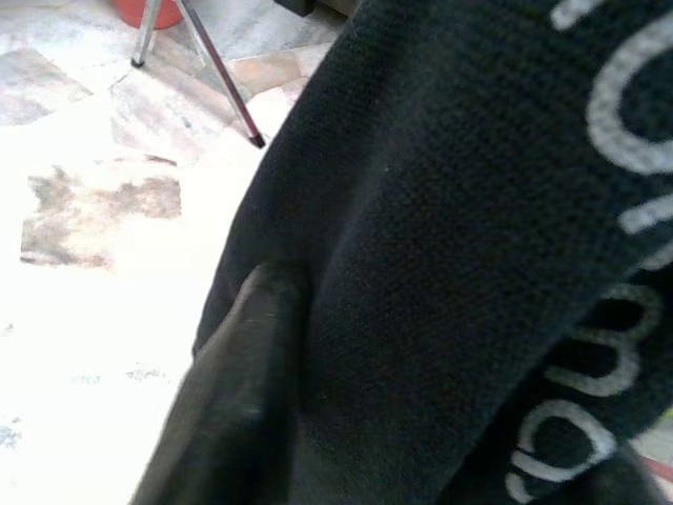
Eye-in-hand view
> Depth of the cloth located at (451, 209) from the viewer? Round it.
6 centimeters
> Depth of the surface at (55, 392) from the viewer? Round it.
71 centimeters
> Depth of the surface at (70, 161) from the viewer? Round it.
93 centimeters
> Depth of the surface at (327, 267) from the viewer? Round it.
8 centimeters
